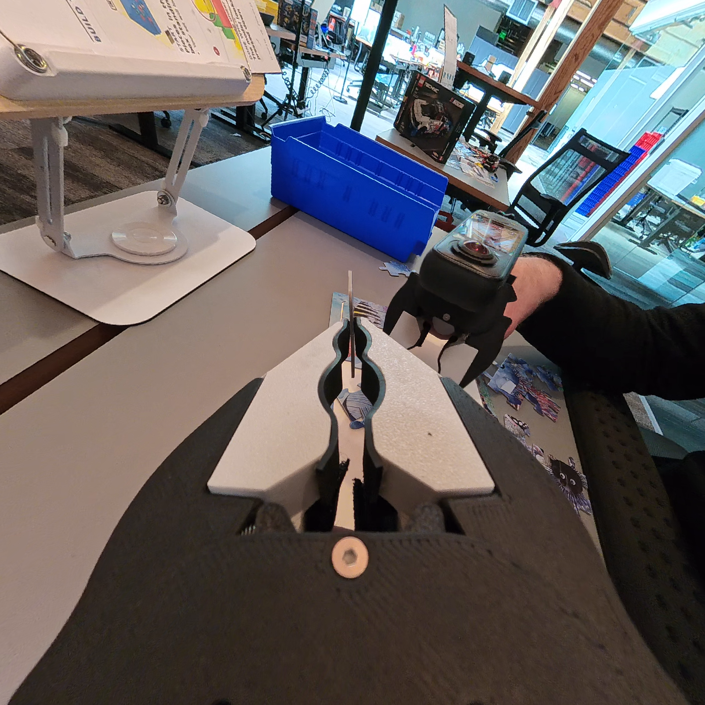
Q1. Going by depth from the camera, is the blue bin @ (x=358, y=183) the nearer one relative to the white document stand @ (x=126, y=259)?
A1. No.

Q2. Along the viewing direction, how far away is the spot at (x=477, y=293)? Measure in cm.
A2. 15.5 centimeters, roughly.

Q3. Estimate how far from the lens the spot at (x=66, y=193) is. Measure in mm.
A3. Its depth is about 1443 millimeters.

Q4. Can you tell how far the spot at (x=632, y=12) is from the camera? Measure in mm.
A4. Roughly 4524 millimeters.

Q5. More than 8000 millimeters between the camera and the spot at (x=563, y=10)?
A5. No.

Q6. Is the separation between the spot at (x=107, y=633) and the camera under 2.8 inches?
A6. Yes.

